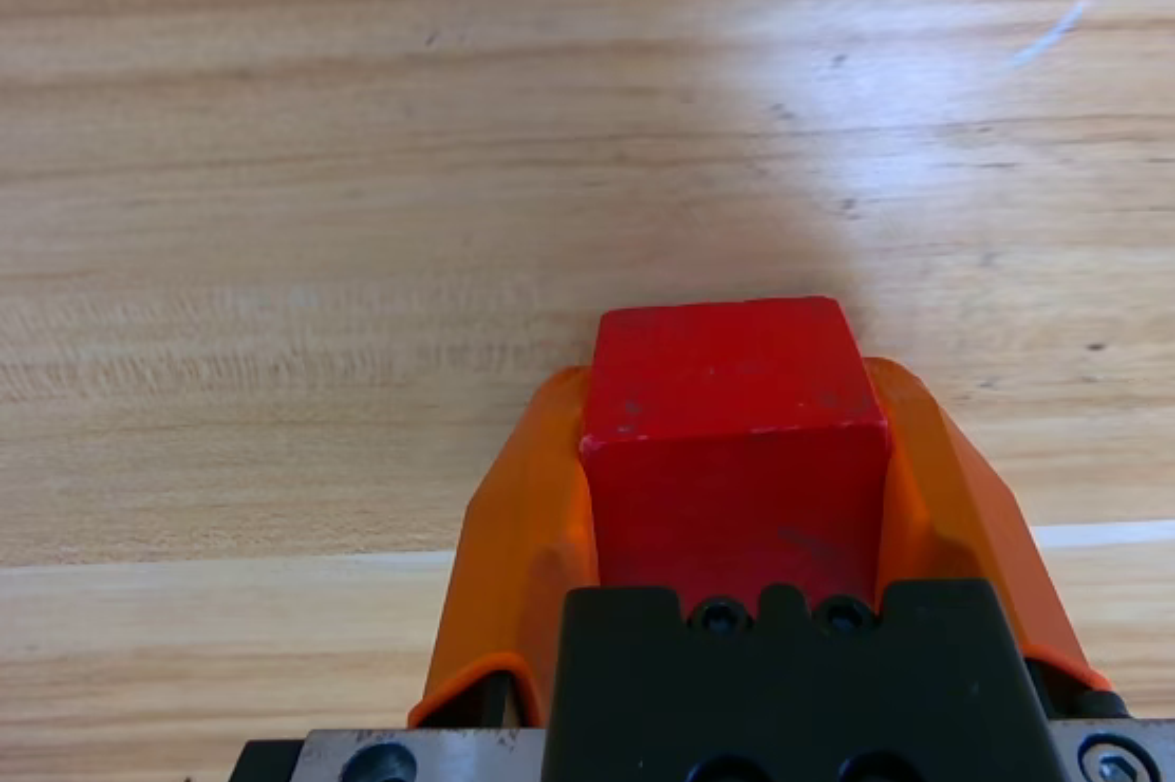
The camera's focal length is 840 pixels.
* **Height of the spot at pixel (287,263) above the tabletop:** 0.0 cm.
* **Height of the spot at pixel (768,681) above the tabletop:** 8.3 cm.
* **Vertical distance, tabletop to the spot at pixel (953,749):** 9.0 cm.
